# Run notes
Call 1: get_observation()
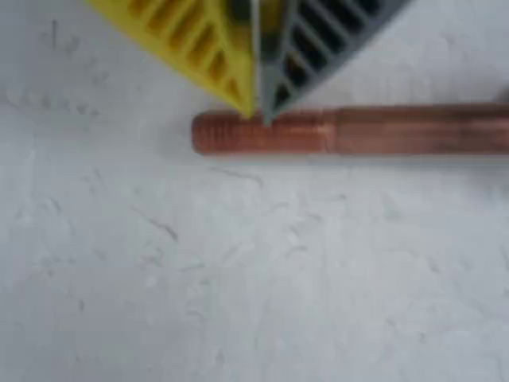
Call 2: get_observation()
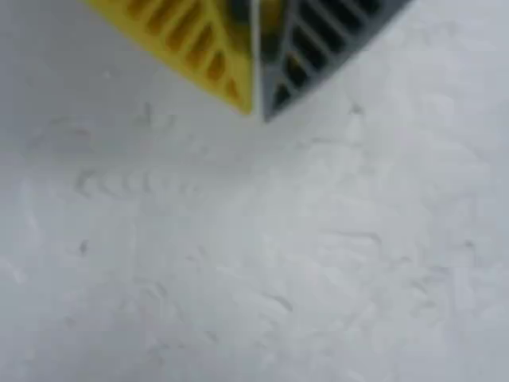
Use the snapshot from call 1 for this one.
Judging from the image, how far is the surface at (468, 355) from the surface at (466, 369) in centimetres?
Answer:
0.5 cm
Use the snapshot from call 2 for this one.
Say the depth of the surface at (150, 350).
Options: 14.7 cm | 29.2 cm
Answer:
14.7 cm
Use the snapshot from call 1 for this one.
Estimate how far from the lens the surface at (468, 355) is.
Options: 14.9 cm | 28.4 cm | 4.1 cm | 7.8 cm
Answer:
14.9 cm
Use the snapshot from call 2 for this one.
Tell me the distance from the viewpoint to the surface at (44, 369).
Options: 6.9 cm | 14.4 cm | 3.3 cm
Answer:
14.4 cm
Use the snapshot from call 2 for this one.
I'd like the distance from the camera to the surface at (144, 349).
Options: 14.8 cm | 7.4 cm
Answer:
14.8 cm
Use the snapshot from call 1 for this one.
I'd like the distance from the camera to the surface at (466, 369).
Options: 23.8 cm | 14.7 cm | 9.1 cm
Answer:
14.7 cm
